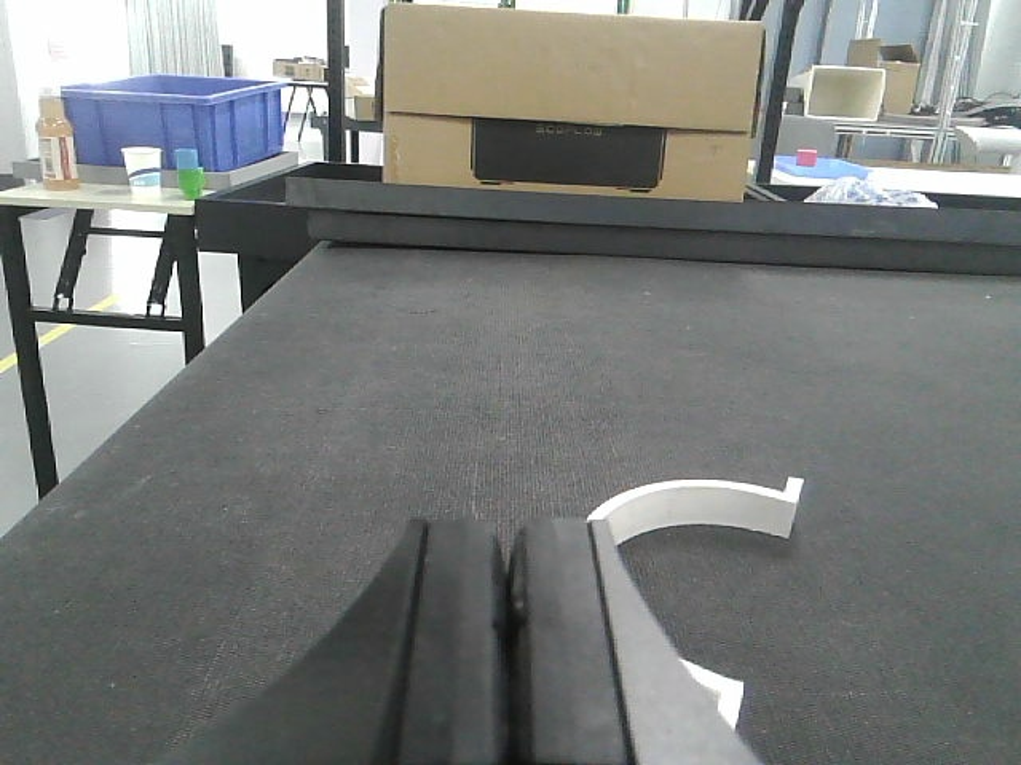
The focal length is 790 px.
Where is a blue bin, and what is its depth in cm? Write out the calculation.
Location: (166, 121)
Edge pixels: (68, 118), (283, 126)
Apparent size = √((283 - 68)² + (126 - 118)²) = 215 px
Actual size ≈ 42.8 cm
Depth = focal length × actual size / apparent size = 790 × 42.8 / 215 = 157.3 cm
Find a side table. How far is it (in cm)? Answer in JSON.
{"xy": [78, 196], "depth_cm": 141.7}
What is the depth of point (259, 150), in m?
1.670
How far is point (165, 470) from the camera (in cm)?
45.0
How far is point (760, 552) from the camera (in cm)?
40.0
